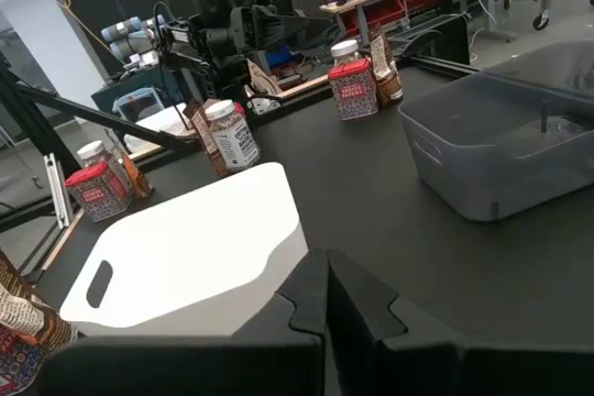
Question: So is the grey bin seen at 528,130 left of the fingers, or right of them?
Answer: right

Question: Forward distance along the gripper's pointing direction, fingertips to the grey bin seen at 528,130 in metres?
Answer: 0.309

Question: how far ahead of the gripper tips is the white cap seen at 222,108 along its axis
(Unit: metres)
Answer: 0.430

Question: Check the distance from my fingertips to the jar seen at 230,131. (Unit: metres)
Answer: 0.443

